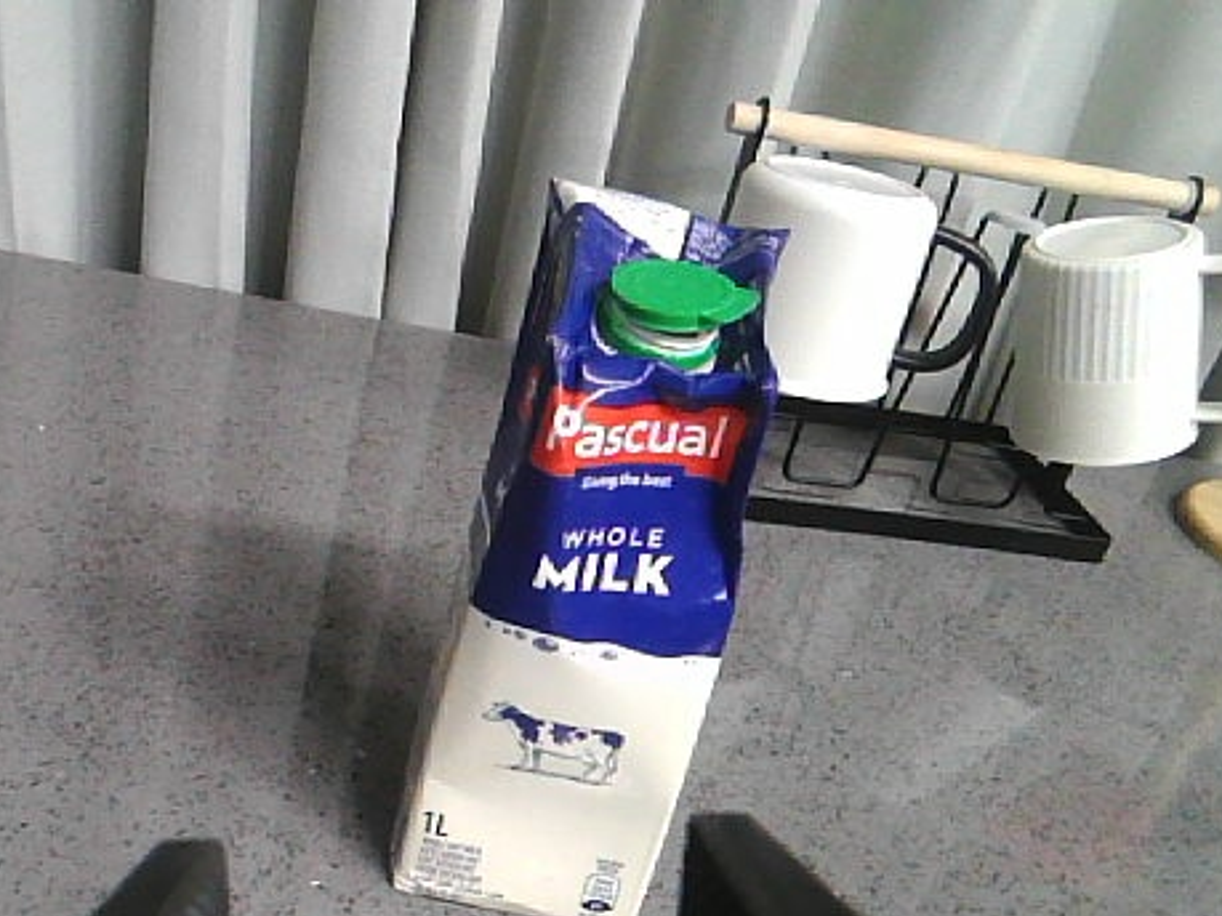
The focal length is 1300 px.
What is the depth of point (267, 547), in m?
0.538
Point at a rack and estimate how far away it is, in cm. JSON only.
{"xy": [890, 467], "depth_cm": 72.0}
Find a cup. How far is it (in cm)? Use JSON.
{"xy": [1108, 294], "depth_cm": 58.8}
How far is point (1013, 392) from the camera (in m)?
0.652
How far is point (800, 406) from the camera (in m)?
0.739
